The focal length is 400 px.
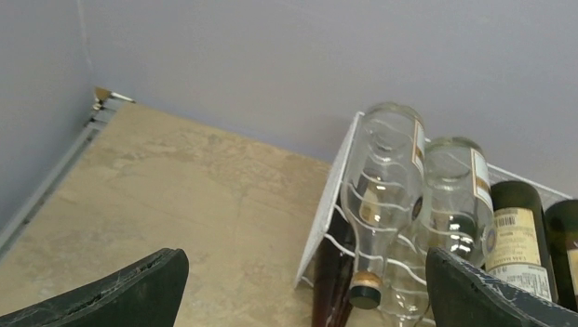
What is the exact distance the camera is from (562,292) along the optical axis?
0.41m

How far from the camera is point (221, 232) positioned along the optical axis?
0.54 meters

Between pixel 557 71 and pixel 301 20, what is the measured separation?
33.3 cm

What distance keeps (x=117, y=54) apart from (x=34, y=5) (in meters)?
0.14

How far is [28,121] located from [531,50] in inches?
24.68

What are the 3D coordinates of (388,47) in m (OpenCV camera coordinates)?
(0.129, -0.149, 0.515)

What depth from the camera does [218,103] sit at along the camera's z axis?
63.9cm

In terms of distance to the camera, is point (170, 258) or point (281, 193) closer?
point (170, 258)

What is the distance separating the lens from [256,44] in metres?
0.55

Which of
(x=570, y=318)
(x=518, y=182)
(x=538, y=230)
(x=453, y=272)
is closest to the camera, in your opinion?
(x=570, y=318)

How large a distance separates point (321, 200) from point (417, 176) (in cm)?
17.5

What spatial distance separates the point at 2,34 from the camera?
448 millimetres

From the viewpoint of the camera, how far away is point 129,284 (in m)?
0.11

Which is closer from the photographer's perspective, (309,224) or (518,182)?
(518,182)

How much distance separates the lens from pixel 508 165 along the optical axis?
1.988ft

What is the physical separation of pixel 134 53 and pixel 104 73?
73 millimetres

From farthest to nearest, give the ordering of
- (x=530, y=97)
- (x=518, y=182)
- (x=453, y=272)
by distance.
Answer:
(x=530, y=97)
(x=518, y=182)
(x=453, y=272)

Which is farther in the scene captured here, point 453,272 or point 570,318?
point 453,272

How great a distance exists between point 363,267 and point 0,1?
17.52 inches

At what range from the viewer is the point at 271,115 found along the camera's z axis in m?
0.63

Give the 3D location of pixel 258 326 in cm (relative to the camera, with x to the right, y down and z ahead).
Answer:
(-3.6, 19.2, 46.3)

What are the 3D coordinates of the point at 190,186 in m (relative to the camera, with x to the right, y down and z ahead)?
(-0.138, 0.033, 0.578)

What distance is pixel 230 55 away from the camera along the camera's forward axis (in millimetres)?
573
